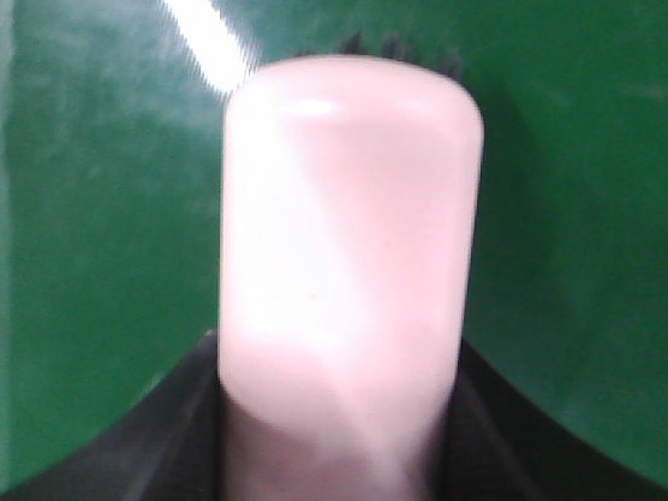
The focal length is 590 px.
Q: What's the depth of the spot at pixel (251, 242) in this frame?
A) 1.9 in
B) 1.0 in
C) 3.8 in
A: C
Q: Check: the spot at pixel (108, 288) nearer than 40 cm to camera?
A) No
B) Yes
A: B
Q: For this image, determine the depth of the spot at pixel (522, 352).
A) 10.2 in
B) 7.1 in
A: B
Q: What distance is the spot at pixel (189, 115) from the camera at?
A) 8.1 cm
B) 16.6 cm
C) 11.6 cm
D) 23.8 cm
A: B
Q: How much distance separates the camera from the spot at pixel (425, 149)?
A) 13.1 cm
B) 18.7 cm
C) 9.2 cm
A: C
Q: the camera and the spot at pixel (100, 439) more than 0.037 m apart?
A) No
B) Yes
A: B
